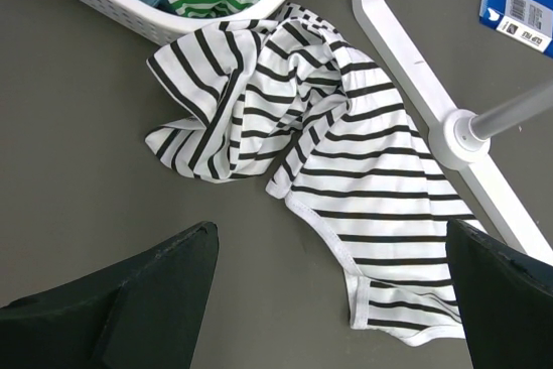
- Tell me if the tool tip is pointed at the darker black-striped garment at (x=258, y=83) with no more than 33 millimetres of miss.
- No.
- How much approach distance remains between the fingertips and the white laundry basket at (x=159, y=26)? [millimeters] Roughly is fine. Write numbers in words.
- One hundred sixty-eight millimetres.
- How far forward is the darker black-striped garment, measured from the fingertips along where the gripper points? [millimeters] Roughly is fine. Write numbers in words.
- One hundred sixty-one millimetres.
- Would the gripper have to move left or right to meet the white laundry basket?
- Left.
